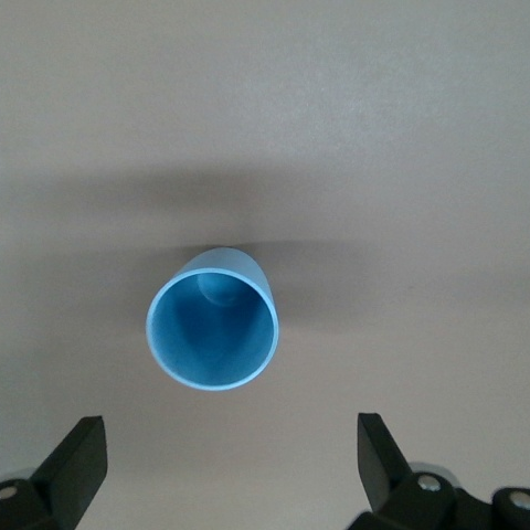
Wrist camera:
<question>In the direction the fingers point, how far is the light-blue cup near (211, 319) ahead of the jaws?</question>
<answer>That'd be 7.2in.</answer>
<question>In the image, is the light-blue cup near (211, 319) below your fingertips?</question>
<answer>No.</answer>
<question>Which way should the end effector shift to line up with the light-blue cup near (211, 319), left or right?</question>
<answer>Left.</answer>
